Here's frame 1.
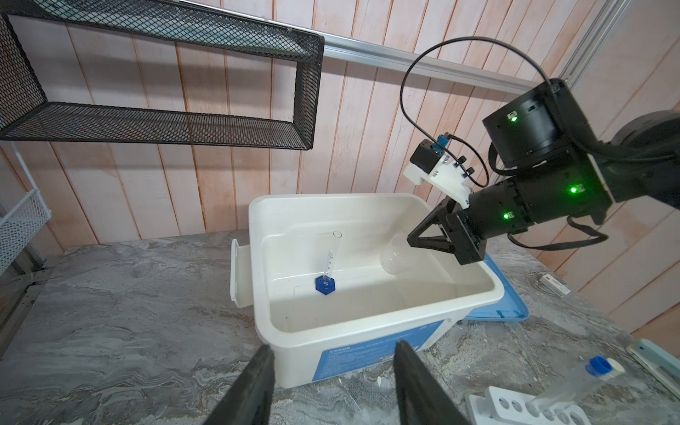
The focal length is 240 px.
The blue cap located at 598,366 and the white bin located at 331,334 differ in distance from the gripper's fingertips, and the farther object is the blue cap.
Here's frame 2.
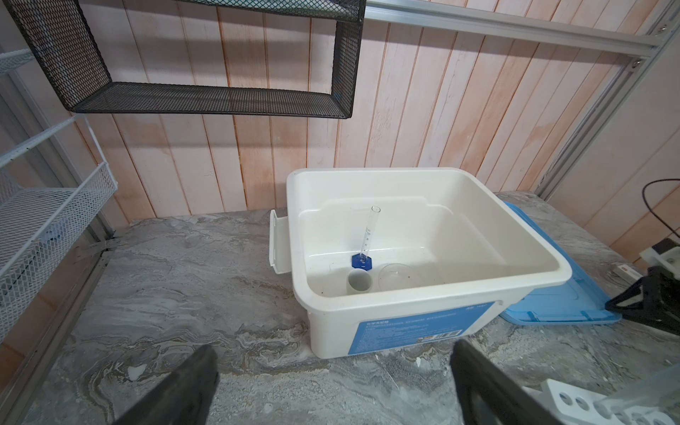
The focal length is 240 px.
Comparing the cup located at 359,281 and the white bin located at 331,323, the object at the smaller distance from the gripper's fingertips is the white bin.
